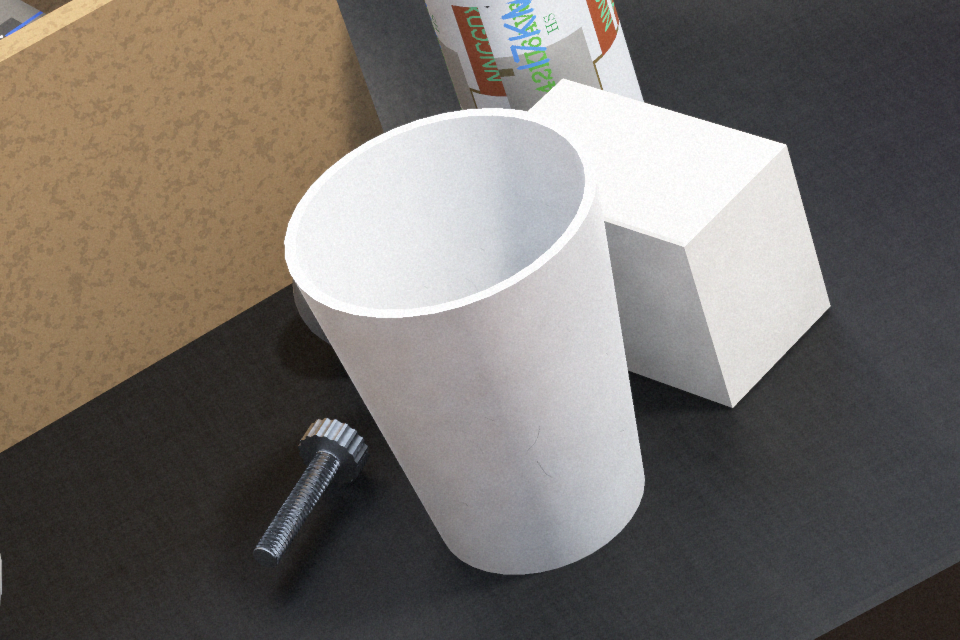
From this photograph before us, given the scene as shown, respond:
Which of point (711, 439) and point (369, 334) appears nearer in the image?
point (369, 334)

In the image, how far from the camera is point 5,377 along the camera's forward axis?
3.587 ft

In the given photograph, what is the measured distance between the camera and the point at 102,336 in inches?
43.47

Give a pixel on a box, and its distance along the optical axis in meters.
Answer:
(697, 241), 0.997 meters

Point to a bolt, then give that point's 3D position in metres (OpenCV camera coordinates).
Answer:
(325, 465), at (-0.044, 0.041, 1.040)

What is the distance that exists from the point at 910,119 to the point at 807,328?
96 mm

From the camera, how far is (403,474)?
3.436 feet

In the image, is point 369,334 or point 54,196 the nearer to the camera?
point 369,334

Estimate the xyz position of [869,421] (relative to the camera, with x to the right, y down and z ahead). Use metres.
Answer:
(0.107, 0.028, 1.012)

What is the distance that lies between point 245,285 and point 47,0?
210mm

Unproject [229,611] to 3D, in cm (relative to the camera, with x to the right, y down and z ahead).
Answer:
(-7.0, 8.1, 102.3)

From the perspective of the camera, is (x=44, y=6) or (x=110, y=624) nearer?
(x=110, y=624)

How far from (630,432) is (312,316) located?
4.89 inches

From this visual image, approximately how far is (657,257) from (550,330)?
72 millimetres

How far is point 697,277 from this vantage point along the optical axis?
1.002 meters

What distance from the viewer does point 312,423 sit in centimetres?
104.9

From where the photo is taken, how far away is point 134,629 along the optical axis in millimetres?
1028

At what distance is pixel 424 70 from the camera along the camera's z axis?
1.198 m

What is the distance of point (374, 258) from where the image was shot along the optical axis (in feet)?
3.280
